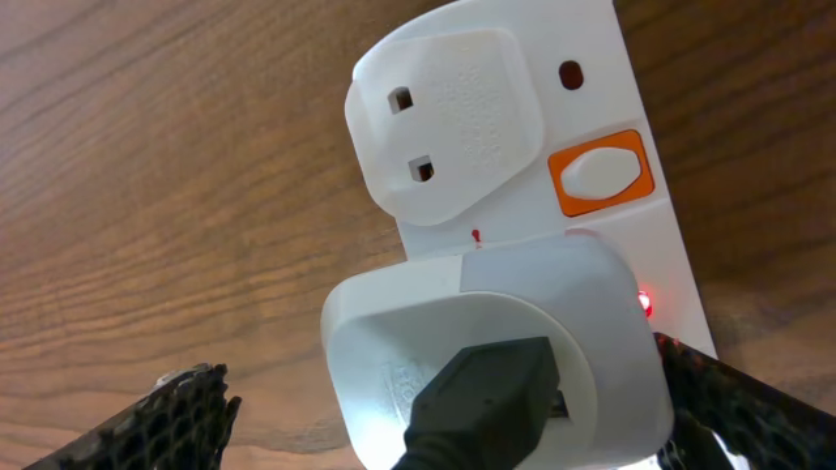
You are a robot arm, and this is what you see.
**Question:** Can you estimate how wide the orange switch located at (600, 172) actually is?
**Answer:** 2.1 cm

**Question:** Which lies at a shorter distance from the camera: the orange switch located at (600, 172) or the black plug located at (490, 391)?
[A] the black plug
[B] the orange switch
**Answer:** A

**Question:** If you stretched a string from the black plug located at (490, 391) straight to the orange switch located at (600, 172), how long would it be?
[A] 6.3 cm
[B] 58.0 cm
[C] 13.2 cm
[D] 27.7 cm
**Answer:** A

